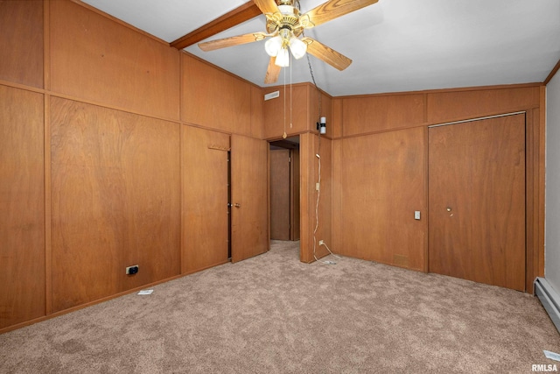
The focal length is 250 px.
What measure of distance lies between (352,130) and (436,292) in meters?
2.63

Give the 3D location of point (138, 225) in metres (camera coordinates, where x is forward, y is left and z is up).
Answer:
(2.88, 1.66, -0.45)

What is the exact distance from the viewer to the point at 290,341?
6.49 ft

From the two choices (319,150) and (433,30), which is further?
(319,150)

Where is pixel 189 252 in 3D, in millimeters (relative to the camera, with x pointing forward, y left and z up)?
(3359, 1240, -899)

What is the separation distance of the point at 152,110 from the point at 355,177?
3173 mm

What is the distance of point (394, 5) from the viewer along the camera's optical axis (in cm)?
200

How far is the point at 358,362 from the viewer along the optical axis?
5.75 feet

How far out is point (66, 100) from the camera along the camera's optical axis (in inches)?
93.4

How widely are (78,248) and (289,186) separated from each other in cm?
385

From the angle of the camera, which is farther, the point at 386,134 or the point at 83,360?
the point at 386,134

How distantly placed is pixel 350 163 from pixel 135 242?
3.38 meters

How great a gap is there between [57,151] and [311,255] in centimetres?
338

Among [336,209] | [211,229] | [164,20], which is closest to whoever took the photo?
[164,20]

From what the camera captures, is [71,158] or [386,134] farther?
[386,134]

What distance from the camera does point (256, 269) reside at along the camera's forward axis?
11.9 ft

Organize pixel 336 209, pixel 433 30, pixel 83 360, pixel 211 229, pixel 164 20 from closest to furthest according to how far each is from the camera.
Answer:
pixel 83 360 < pixel 433 30 < pixel 164 20 < pixel 211 229 < pixel 336 209

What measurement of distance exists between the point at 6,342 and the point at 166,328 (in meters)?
1.19

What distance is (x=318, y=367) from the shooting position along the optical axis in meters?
1.70

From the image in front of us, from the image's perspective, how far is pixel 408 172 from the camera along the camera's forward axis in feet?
12.0

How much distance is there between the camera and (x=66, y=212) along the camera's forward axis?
2.38 metres

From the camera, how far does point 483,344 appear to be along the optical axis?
1942mm

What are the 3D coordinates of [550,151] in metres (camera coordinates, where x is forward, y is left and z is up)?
(2.64, -2.92, 0.38)
